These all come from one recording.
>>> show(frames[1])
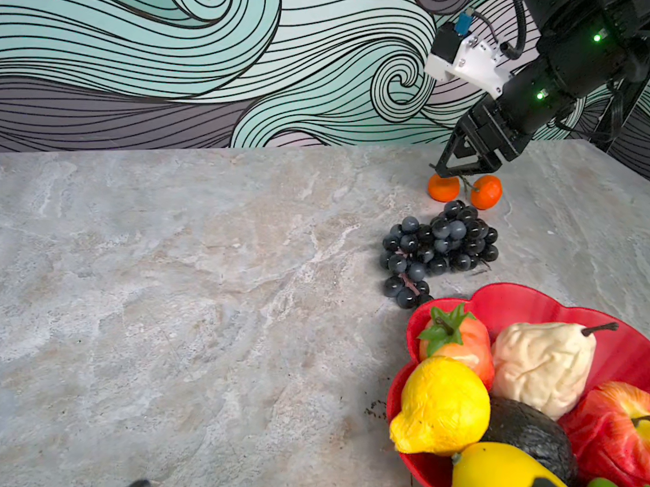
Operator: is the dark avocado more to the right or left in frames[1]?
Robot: right
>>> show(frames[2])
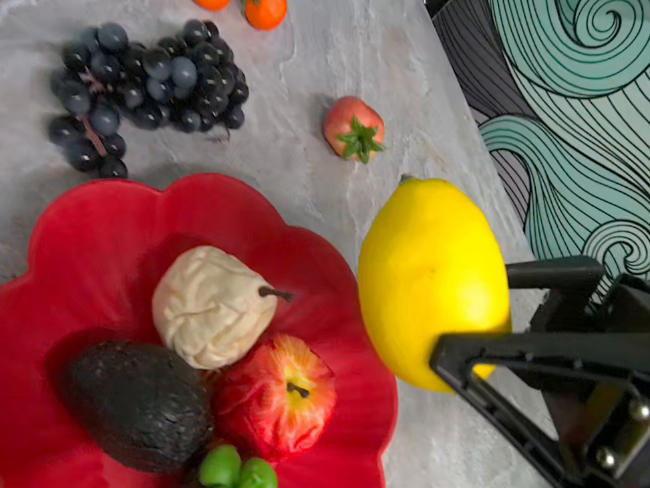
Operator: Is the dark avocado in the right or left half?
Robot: left
